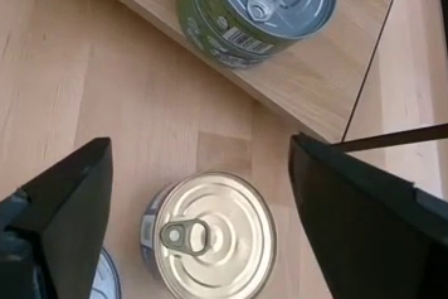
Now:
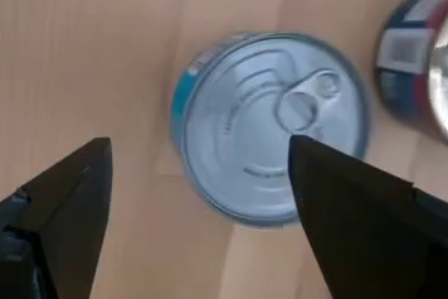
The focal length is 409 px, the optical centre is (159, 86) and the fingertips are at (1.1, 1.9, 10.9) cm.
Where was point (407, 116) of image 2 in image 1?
[159, 280]
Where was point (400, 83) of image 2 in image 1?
[148, 256]
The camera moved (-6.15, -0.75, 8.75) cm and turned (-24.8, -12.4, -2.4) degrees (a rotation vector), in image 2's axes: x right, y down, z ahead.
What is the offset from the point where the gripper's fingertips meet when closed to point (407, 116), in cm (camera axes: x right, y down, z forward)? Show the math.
In image 1: (159, 280)
Lens distortion: small
With the camera's turn undone = (159, 280) rotated by (24.8, 12.4, 2.4) degrees = (242, 93)
Shift in x = 242 - 407 = -165 px
Pixels from centre = 242 - 159 = 83 px
Depth = (focal length * move right - pixels from centre * move ahead) / shift = (409 * (-6.15) - 83 * 8.75) / (-165) = (-2515.35 - 726.25) / (-165) = -3241.6 / (-165) = 19.6 cm
Right of the camera ~ 12.0 cm
Down from the camera ~ 1.5 cm
From the fingertips = (right, down, depth) - fingertips = (12.0, 1.5, 19.6) - (1.1, 1.9, 10.9) = (10.9, -0.4, 8.7) cm
Would closing now pinch that exact spot? no
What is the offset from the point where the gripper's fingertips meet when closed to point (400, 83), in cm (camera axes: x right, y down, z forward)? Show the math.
In image 1: (148, 256)
Lens distortion: small
With the camera's turn undone = (148, 256) rotated by (24.8, 12.4, 2.4) degrees = (233, 72)
Shift in x = 233 - 400 = -167 px
Pixels from centre = 233 - 159 = 74 px
Depth = (focal length * move right - pixels from centre * move ahead) / shift = (409 * (-6.15) - 74 * 8.75) / (-167) = (-2515.35 - 647.5) / (-167) = -3162.85 / (-167) = 18.9 cm
Right of the camera ~ 11.3 cm
Down from the camera ~ -0.1 cm
From the fingertips = (right, down, depth) - fingertips = (11.3, -0.1, 18.9) - (1.1, 1.9, 10.9) = (10.2, -2.0, 8.0) cm
Would closing now pinch that exact spot? no
